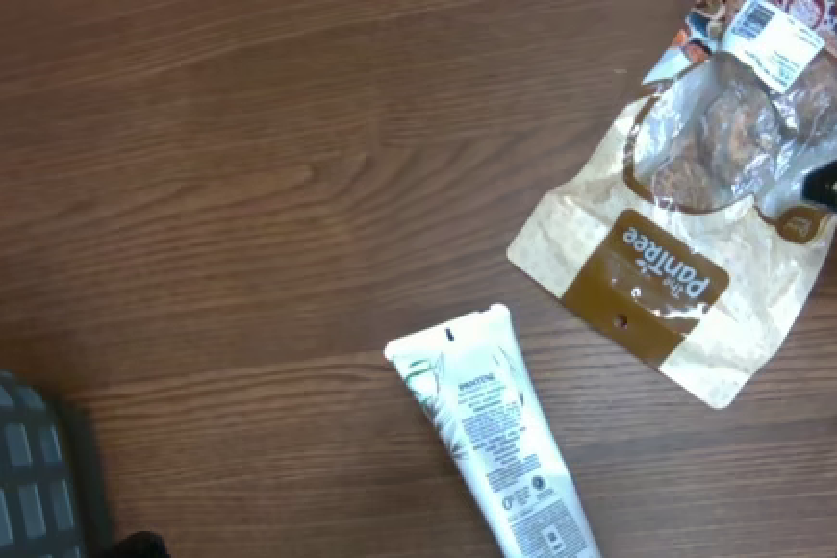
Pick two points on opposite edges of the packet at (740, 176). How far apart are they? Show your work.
Physical size ≈ 14.0 cm
Edges: (633, 102), (832, 240)
Apparent size = √((832 - 633)² + (240 - 102)²) = 242 px
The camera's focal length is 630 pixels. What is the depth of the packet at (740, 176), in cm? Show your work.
Distance from the camera = focal length · physical size / apparent size = 630 · 14.0 / 242 = 36.4 cm
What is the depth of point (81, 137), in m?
0.412
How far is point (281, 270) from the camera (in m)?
0.391
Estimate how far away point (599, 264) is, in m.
0.369
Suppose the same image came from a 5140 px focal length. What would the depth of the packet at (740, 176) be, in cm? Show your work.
Distance from the camera = focal length · physical size / apparent size = 5140 · 14.0 / 242 = 297.4 cm
